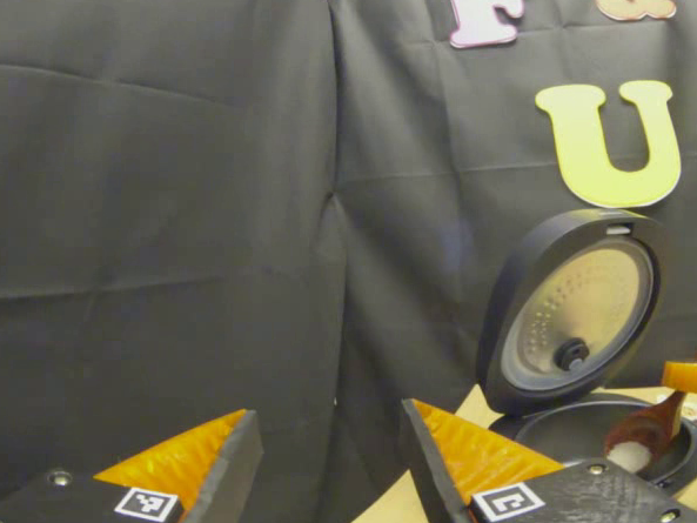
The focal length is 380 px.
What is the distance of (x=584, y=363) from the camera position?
0.385 metres

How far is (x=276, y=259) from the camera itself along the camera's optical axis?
0.811 metres

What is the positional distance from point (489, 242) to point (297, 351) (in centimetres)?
53.7

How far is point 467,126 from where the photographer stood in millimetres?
827

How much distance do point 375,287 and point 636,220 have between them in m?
0.749

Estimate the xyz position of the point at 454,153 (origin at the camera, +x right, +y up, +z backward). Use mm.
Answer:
(262, 293, -854)

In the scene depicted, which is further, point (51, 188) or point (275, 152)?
point (275, 152)

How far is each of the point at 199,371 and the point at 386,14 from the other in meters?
1.151

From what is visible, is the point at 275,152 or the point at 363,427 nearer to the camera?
the point at 275,152

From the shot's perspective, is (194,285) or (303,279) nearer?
(194,285)

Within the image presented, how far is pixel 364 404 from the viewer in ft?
3.535

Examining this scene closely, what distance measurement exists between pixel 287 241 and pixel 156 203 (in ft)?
1.067

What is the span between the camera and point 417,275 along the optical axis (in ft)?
3.090

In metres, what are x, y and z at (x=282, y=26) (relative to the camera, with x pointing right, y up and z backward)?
(-0.171, 0.706, -0.805)

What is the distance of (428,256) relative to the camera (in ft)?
3.024

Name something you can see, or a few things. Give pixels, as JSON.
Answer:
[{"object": "rice cooker", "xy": [592, 423]}]

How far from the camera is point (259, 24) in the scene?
2.434ft

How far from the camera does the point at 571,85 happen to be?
0.692m
